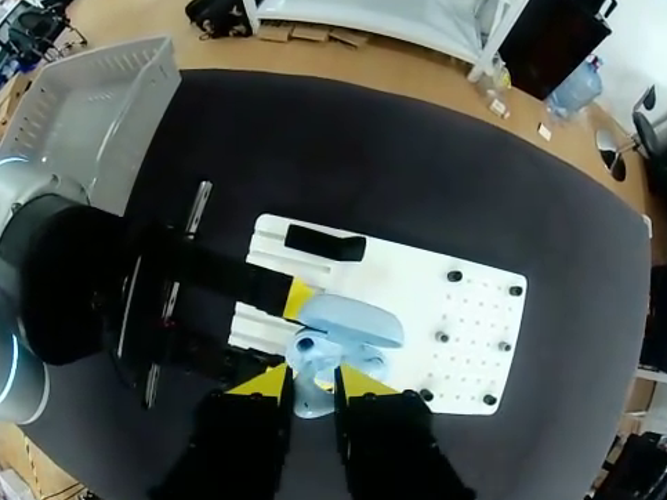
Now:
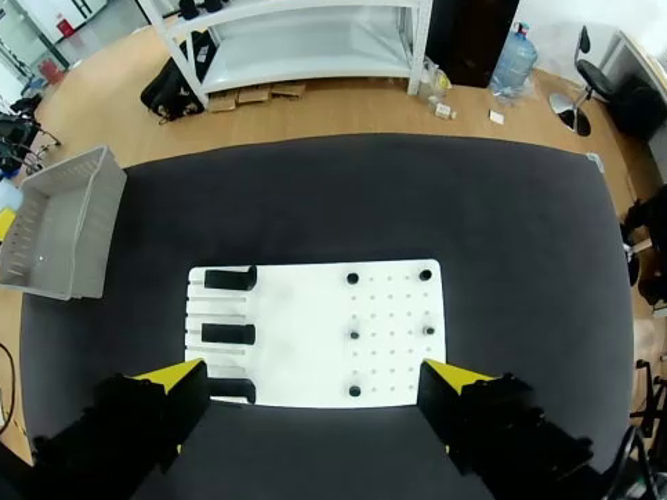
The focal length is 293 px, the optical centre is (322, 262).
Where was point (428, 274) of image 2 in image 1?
[519, 290]
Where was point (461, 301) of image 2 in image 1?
[533, 323]
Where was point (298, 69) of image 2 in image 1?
[364, 21]
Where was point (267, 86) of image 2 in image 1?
[326, 27]
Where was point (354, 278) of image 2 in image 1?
[456, 276]
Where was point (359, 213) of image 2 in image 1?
[468, 205]
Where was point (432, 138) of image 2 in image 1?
[539, 152]
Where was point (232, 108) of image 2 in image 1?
[283, 40]
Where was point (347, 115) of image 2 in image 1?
[403, 80]
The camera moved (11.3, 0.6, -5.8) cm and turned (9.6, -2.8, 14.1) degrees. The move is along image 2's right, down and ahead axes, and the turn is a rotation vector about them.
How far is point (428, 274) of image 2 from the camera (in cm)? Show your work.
Match in image 1: (519, 290)
Lens distortion: too large to triangulate
Depth by eye ≈ 29.9 cm
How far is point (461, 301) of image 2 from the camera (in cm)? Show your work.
Match in image 1: (533, 323)
Lens distortion: too large to triangulate
Depth by eye ≈ 30.3 cm
